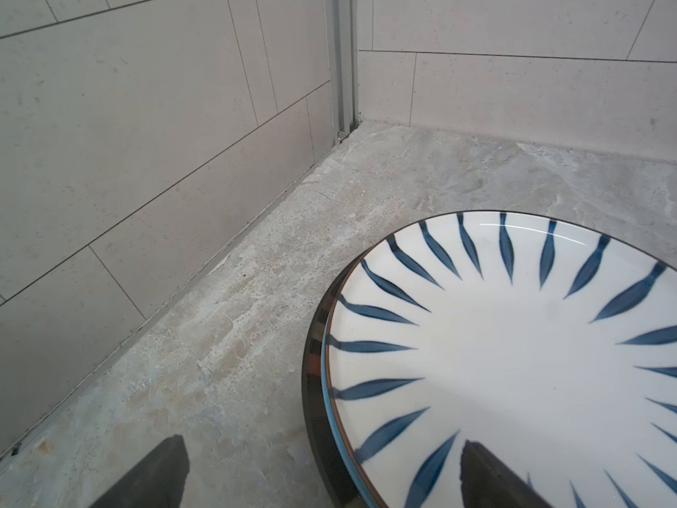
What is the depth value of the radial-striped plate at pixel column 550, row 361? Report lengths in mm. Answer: Roughly 168 mm.
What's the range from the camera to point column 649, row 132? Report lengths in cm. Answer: Roughly 36.3 cm.
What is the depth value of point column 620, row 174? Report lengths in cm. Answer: Roughly 32.9 cm.
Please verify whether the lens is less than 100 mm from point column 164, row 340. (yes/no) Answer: No.
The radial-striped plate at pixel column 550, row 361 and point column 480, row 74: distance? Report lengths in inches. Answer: Roughly 13.8 in.
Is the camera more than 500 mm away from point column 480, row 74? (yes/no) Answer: No.
